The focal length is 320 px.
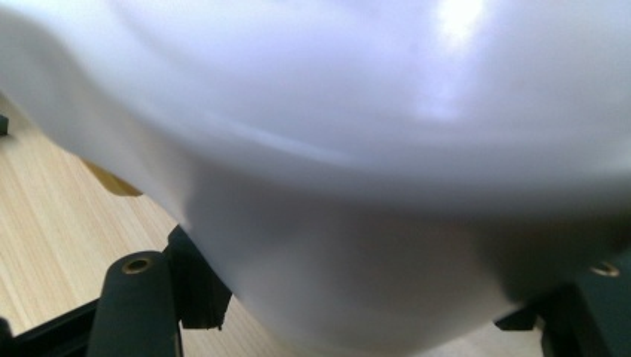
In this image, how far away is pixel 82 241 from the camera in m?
0.182

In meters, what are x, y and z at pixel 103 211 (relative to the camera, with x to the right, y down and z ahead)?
(-0.126, 0.020, 0.192)

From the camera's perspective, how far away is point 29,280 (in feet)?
0.554

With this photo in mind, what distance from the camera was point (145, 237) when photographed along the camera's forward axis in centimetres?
18.2

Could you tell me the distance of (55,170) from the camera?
0.674ft

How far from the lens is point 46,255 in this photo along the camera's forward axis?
0.177 metres

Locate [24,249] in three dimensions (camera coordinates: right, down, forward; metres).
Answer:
(-0.160, 0.039, 0.177)

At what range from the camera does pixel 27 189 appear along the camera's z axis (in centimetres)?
19.7

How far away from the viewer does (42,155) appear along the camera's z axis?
0.694 ft

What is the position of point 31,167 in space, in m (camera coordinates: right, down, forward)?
(-0.182, -0.007, 0.206)

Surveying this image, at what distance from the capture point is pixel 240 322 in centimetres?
15.5

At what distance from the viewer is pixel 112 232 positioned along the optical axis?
0.608 feet
